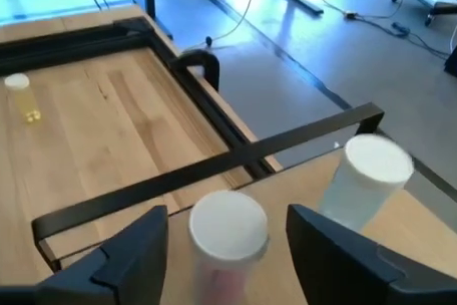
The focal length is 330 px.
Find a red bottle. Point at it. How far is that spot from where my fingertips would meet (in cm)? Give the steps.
Where the fingertips would meet: at (233, 217), depth ~ 10.9 cm
Red bottle: at (224, 247), depth ~ 10.0 cm
Ahead = object depth - fingertip depth = 10.0 - 10.9 = -0.9 cm
Right of the fingertips ~ -0.3 cm
Down from the fingertips ~ 0.8 cm
Total distance = sqrt(ahead**2 + right**2 + down**2) = sqrt((-0.9)**2 + (-0.3)**2 + 0.8**2) = 1.2 cm
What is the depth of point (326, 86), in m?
2.043
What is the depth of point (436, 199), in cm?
148.4
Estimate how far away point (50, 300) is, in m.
0.038
